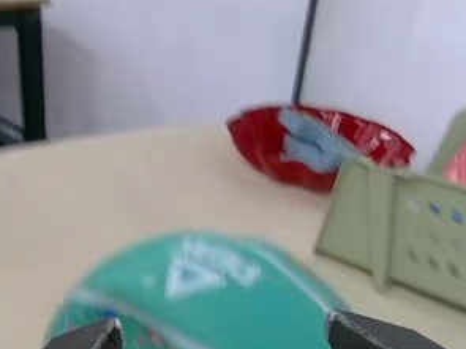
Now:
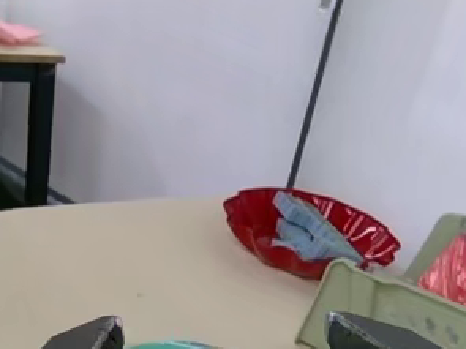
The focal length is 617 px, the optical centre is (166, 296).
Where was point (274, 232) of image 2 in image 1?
[281, 149]
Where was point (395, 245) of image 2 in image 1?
[410, 150]
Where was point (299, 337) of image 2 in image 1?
[317, 247]
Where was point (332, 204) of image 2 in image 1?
[340, 117]
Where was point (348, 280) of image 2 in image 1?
[365, 179]
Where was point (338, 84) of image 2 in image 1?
out of view
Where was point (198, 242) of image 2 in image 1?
[203, 165]
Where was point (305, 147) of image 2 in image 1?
[307, 63]
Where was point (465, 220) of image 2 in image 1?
out of view
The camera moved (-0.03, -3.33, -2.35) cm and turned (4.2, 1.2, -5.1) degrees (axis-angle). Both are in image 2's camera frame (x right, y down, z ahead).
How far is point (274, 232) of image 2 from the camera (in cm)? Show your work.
Match in image 1: (281, 149)
Lens distortion: small
Corrected for the turn = (281, 149) rotated by (-4.2, -1.2, 5.1) degrees = (277, 206)
Disparity in y = 206 − 232 = -26 px
Pixels from centre = 206 − 296 = -90 px
Depth = (focal length × move down − pixels from centre × move ahead) ÷ disparity = (617 × (-3.33) − (-90) × (-2.35)) ÷ (-26) = (-2054.61 − 211.5) ÷ (-26) = -2266.11 ÷ (-26) = 87.2 cm
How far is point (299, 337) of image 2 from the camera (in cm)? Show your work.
Match in image 1: (317, 247)
Lens distortion: small
Corrected for the turn = (317, 247) rotated by (-4.2, -1.2, 5.1) degrees = (305, 305)
Disparity in y = 305 − 337 = -32 px
Pixels from centre = 305 − 296 = 9 px
Depth = (focal length × move down − pixels from centre × move ahead) ÷ disparity = (617 × (-3.33) − 9 × (-2.35)) ÷ (-32) = (-2054.61 − (-21.15)) ÷ (-32) = -2033.46 ÷ (-32) = 63.5 cm
